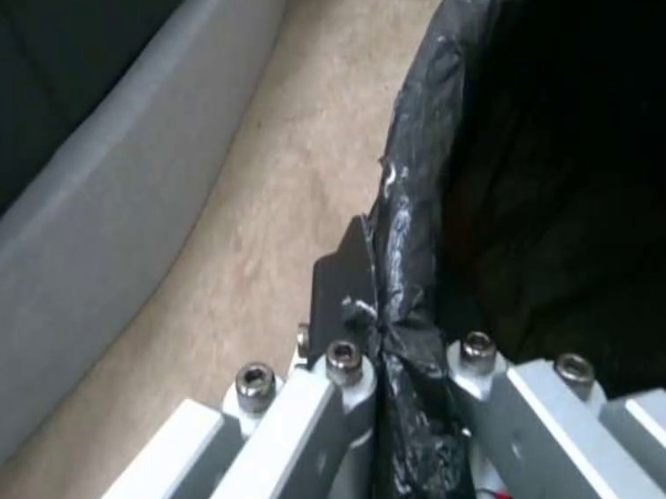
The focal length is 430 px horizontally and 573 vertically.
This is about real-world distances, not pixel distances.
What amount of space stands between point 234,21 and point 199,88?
0.117 meters

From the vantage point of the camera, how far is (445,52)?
0.128m

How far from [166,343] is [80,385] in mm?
103

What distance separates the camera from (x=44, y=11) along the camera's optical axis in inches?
14.49

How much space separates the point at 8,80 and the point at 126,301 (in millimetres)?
215

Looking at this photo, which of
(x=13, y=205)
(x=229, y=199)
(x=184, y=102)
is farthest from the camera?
(x=229, y=199)

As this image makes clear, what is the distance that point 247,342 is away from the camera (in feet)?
1.586

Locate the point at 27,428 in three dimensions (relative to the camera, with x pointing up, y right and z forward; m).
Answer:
(-0.143, -0.325, 0.439)

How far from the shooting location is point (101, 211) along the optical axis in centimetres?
43.1

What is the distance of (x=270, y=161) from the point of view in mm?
638

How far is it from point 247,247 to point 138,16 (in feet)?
0.780

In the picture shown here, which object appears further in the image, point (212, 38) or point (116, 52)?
point (212, 38)

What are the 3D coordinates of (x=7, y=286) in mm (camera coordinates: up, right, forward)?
(-25, -289, 367)

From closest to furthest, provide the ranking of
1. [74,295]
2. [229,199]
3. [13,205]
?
[13,205] → [74,295] → [229,199]

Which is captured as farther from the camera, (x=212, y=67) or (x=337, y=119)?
(x=337, y=119)

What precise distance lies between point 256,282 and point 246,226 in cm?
7.9

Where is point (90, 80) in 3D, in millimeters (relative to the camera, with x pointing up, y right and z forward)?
(131, -249, 429)

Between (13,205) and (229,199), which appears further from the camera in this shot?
(229,199)

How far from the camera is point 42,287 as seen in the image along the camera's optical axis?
0.396 m

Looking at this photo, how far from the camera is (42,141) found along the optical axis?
1.294 feet

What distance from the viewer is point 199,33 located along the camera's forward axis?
536mm

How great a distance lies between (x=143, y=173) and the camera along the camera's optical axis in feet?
1.563

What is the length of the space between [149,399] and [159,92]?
25.9cm
